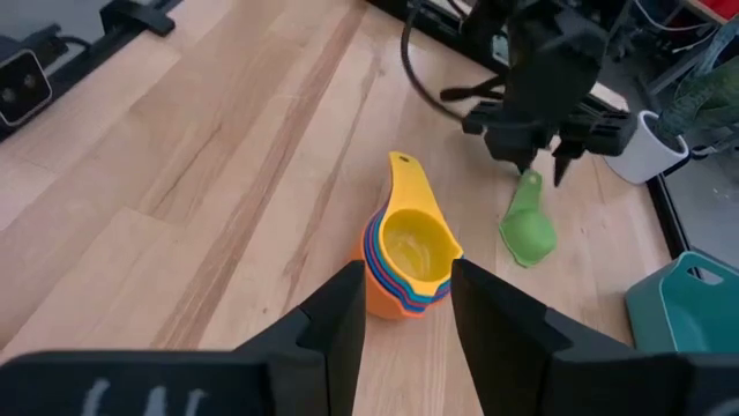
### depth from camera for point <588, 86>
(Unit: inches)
Roughly 11.9 inches.

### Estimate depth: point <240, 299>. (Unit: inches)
Roughly 10.5 inches.

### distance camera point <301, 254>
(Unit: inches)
Roughly 12.0 inches.

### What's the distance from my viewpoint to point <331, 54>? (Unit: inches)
Roughly 18.1 inches.

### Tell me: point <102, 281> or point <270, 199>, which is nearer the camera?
Point <102, 281>.

